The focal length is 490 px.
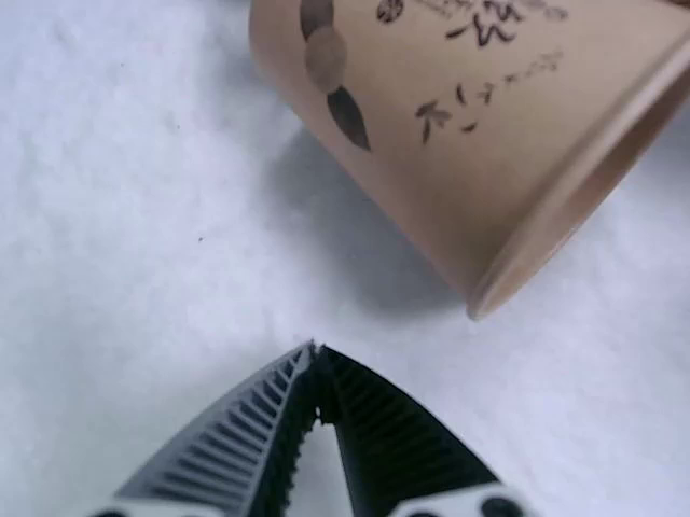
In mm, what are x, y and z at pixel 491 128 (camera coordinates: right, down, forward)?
(22, -18, 70)

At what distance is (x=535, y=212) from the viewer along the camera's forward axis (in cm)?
6.6

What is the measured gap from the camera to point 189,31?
0.488ft

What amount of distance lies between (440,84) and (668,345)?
96 mm

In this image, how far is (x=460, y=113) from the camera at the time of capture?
0.073 m

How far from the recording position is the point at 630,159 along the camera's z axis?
109mm

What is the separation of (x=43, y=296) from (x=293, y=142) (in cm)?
8.6

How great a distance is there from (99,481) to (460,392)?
102mm

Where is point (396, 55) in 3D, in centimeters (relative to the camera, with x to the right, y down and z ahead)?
(1.0, -3.2, 7.9)

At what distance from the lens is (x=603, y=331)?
0.408 feet

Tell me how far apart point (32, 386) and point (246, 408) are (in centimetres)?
7.9

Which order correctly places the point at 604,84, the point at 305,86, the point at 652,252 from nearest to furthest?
the point at 604,84, the point at 305,86, the point at 652,252

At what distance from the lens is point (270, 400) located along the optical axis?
0.347 feet

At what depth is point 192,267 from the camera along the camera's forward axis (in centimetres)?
14.0

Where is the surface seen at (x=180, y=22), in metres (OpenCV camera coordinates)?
(-0.047, -0.070, 0.149)

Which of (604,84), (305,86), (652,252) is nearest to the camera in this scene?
(604,84)

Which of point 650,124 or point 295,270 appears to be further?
point 295,270

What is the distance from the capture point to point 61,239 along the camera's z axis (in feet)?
0.480

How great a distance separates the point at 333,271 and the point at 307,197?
0.88 inches

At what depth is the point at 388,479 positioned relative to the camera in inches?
3.43

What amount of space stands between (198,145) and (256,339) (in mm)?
59

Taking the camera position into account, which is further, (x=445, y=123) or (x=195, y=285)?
(x=195, y=285)

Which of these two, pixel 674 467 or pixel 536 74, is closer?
pixel 536 74
